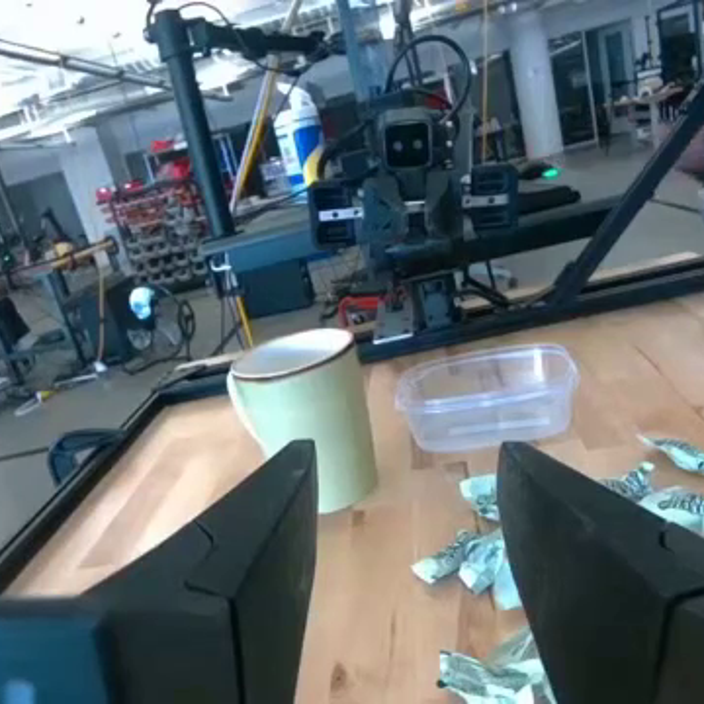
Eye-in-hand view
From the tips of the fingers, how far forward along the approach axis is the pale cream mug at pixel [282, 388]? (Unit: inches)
10.1 in
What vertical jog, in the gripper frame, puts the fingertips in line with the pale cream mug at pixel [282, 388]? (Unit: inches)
Down 3.6 in
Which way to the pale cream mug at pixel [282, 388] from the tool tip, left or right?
Left
